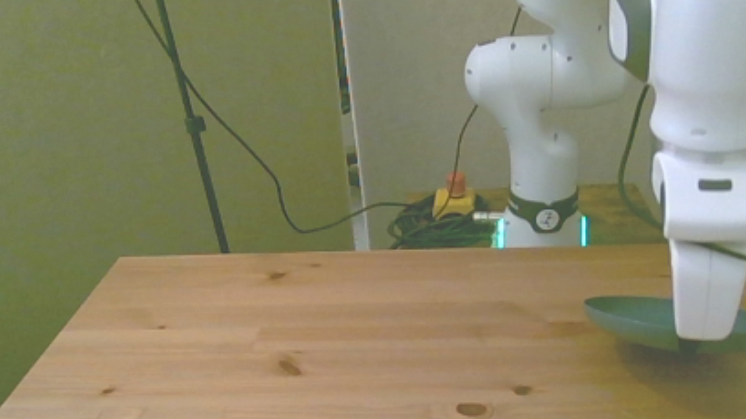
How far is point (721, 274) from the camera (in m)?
0.48
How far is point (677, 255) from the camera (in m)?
0.49
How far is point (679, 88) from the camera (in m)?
0.46
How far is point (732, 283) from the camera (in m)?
0.48
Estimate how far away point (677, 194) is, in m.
0.48
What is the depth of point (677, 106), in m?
0.48
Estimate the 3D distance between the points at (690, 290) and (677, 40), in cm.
16.3
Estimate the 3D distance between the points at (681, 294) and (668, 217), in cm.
5.5
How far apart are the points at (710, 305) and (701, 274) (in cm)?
2.5
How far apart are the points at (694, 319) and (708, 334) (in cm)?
1.7
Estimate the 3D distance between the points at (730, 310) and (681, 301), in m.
0.03
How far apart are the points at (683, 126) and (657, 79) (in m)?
0.04
